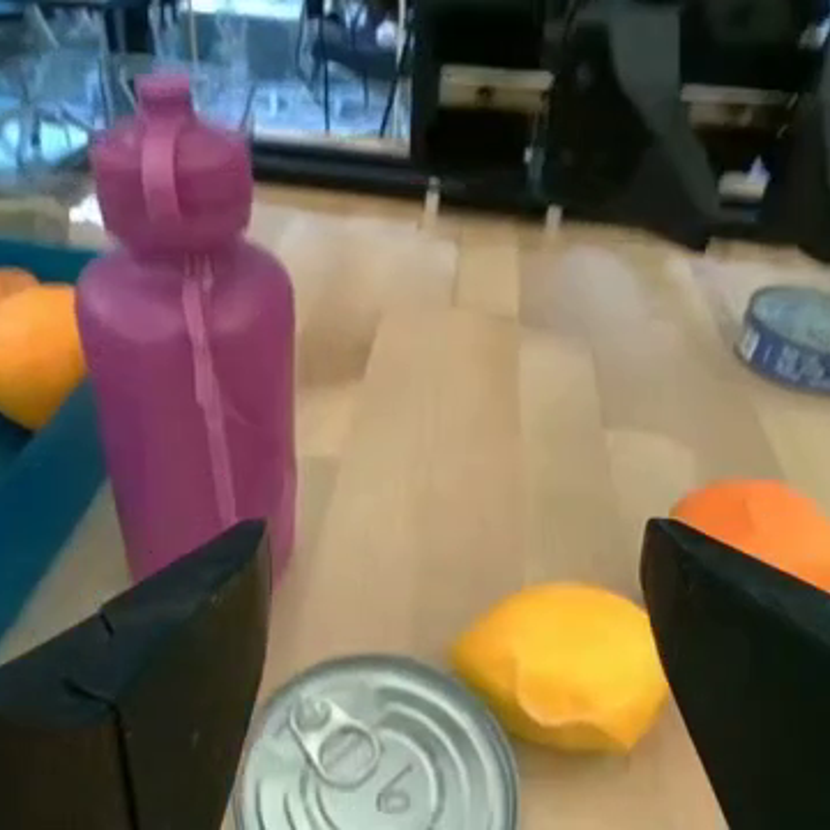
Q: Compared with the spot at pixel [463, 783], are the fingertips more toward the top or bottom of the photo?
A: top
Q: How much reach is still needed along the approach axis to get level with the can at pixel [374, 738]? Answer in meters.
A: 0.090
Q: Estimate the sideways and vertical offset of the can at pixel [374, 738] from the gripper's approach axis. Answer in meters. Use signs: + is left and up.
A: 0.012, -0.118
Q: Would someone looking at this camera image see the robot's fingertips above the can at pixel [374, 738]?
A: yes
